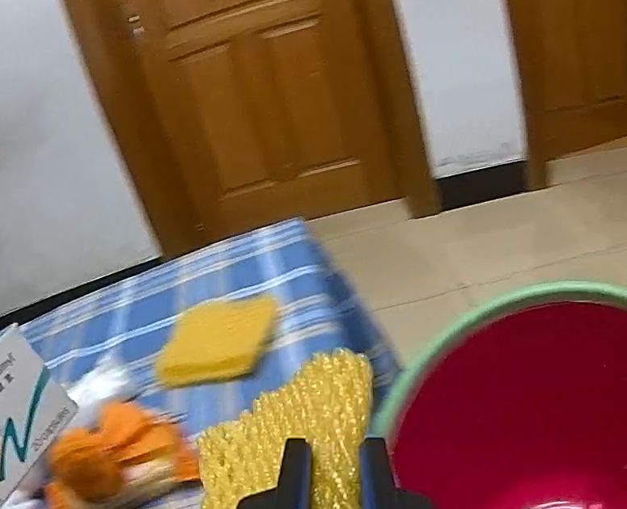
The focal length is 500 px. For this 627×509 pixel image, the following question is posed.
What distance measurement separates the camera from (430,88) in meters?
1.517

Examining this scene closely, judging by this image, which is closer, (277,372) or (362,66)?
(277,372)

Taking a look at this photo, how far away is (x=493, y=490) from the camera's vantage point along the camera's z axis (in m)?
0.400

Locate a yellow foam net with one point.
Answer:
[298,438]

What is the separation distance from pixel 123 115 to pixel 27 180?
0.424 metres

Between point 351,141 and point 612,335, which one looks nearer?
point 612,335

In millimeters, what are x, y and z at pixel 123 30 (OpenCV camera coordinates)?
(-662, -810, 1537)

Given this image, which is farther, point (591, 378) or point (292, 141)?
point (292, 141)

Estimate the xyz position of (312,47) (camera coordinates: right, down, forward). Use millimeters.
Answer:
(-7, -733, 1643)

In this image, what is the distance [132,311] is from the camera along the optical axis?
444mm

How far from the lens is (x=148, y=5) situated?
1.536m

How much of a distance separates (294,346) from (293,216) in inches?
62.99

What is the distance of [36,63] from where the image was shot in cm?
136.3

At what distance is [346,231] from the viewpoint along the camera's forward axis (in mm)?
1761

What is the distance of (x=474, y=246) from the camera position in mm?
1461

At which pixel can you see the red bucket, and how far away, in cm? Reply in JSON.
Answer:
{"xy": [565, 438], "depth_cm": 37.3}

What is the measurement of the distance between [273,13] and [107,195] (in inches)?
33.11

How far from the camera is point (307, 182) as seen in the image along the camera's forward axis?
1852 millimetres

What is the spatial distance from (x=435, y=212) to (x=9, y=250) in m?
1.578
